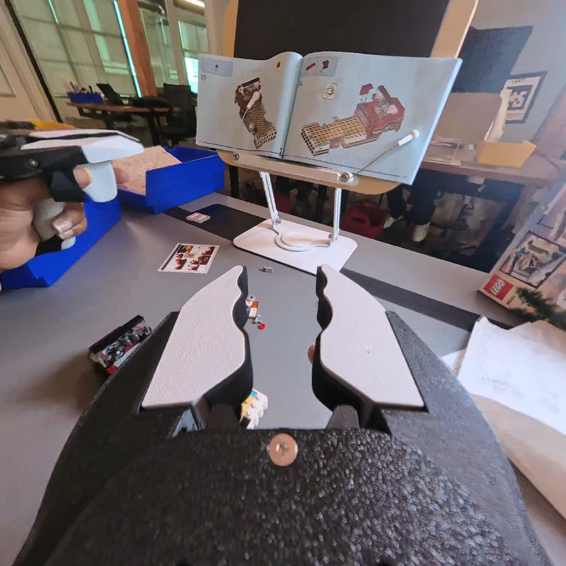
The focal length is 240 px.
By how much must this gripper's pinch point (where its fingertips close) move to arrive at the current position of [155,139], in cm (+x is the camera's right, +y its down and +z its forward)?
(-166.6, -187.4, 296.7)

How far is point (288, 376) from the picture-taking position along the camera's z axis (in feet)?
0.848

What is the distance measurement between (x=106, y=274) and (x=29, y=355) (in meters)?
0.155

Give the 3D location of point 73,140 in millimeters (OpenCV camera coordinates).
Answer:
(-192, -131, 218)

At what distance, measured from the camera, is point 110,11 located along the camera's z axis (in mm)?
4719

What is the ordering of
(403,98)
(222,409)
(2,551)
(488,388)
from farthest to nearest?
1. (403,98)
2. (488,388)
3. (2,551)
4. (222,409)

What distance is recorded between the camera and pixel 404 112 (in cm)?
28.2

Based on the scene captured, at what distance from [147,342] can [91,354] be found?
20.6 centimetres

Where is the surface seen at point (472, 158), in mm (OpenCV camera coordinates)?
(1064, -697, 1331)

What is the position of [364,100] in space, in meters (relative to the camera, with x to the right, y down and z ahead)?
(0.100, -0.224, 0.291)

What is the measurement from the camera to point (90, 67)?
4.823m

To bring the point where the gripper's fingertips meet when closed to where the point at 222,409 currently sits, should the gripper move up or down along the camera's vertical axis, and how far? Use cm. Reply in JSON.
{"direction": "down", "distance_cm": 4.0}

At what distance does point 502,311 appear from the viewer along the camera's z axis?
0.357 metres

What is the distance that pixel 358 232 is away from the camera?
1798 millimetres

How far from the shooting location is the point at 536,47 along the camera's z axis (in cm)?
278.9

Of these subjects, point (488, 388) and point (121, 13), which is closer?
point (488, 388)

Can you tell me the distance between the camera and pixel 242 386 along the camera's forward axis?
0.072 metres

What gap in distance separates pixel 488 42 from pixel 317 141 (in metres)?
1.308

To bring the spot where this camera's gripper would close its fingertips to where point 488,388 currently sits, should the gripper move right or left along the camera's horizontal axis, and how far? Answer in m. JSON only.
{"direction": "right", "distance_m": 0.182}

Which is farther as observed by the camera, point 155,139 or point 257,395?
point 155,139

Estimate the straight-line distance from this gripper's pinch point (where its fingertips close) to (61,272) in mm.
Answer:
420

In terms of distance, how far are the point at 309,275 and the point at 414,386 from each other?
0.348 meters

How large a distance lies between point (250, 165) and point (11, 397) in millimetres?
405

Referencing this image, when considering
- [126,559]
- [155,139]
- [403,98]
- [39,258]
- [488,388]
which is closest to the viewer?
[126,559]

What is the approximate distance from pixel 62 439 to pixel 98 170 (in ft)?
0.808

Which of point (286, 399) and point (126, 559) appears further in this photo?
point (286, 399)

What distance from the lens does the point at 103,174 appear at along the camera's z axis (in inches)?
9.37
